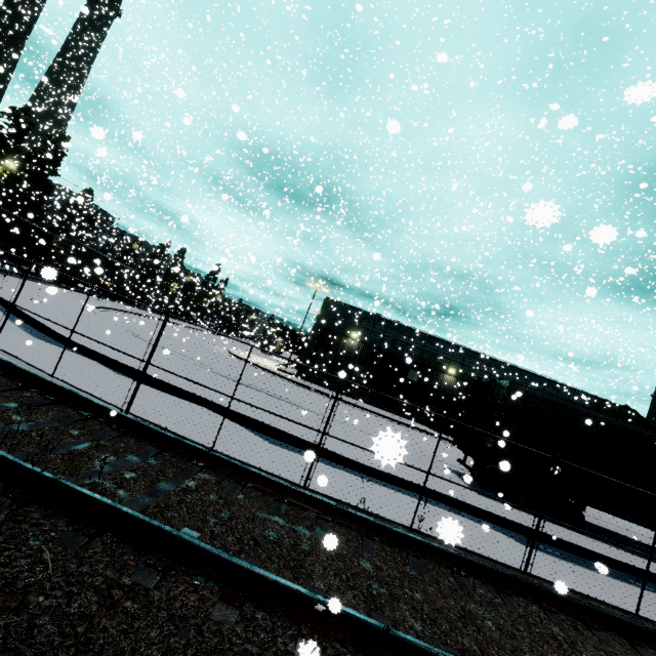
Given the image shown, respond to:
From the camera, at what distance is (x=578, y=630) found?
14.2 feet

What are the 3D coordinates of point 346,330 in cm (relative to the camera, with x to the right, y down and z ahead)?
(176, 24, 3036)

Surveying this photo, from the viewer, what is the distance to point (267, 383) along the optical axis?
19766mm

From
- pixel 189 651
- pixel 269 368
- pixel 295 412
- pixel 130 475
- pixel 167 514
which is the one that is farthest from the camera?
pixel 269 368

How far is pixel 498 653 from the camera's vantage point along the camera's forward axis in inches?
131

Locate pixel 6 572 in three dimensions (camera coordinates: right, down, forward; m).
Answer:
(-2.28, 1.73, 2.33)

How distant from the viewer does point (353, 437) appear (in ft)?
38.5

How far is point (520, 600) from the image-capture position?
454 cm

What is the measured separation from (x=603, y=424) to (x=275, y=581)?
11389mm

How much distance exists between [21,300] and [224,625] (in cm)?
1800

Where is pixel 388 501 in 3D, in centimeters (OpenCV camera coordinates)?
(129, 369, 696)

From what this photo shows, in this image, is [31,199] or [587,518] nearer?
[587,518]

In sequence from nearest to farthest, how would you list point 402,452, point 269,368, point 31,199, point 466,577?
point 402,452
point 466,577
point 269,368
point 31,199

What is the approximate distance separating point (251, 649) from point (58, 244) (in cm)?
4383

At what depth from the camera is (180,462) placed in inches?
192

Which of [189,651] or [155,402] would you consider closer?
[189,651]

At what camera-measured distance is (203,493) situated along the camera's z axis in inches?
169

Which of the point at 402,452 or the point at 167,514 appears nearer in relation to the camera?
the point at 402,452

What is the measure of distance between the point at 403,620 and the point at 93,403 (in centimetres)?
530

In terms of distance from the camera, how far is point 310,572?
11.5 ft

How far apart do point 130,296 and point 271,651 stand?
171 ft

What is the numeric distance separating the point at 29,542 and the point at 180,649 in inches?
58.4

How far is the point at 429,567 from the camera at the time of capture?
14.9 feet
